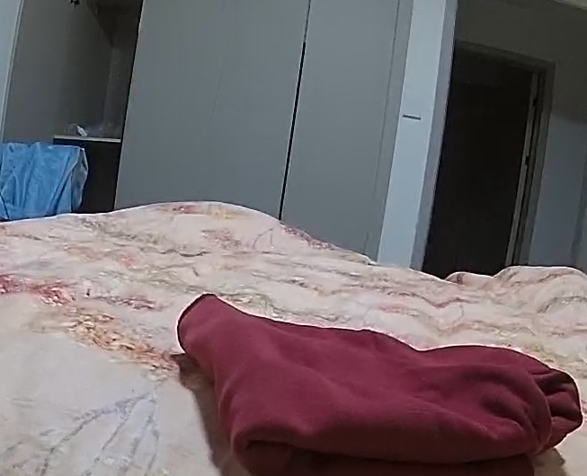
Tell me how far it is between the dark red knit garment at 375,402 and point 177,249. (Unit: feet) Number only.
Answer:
3.7
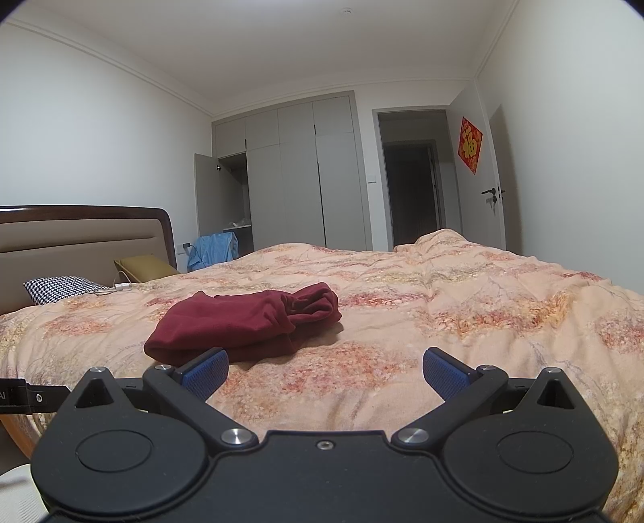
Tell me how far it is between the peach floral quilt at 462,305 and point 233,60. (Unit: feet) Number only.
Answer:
10.6
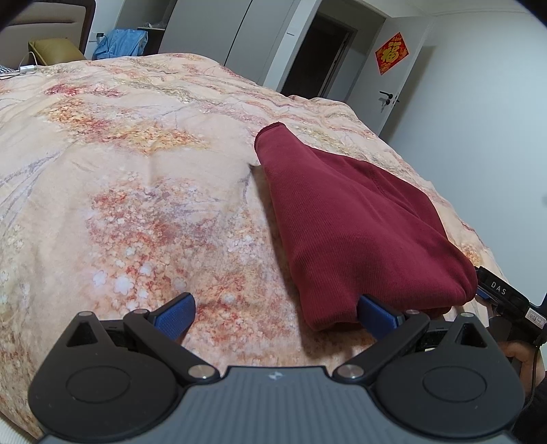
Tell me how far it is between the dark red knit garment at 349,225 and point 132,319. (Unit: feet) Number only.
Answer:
0.5
